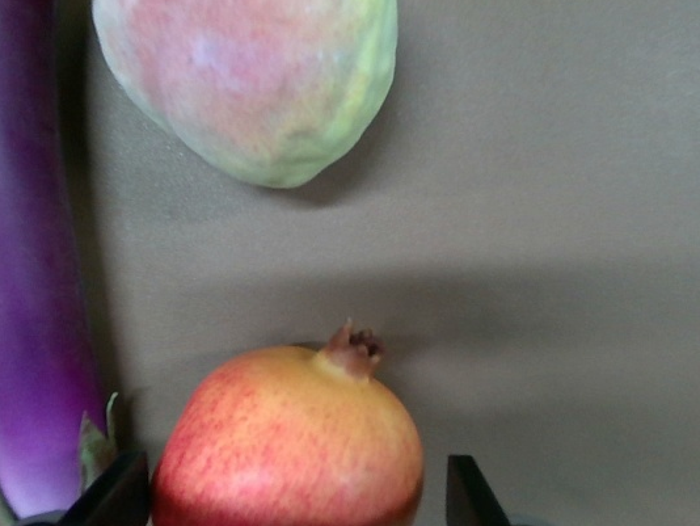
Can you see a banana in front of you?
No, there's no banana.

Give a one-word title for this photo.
Produce

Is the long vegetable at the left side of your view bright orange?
No, the long vegetable on the left is purple.

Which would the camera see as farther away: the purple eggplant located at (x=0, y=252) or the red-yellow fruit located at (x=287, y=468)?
The purple eggplant.

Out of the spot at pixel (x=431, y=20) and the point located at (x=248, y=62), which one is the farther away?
The spot at pixel (x=431, y=20).

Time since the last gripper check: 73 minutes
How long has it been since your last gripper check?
73 minutes

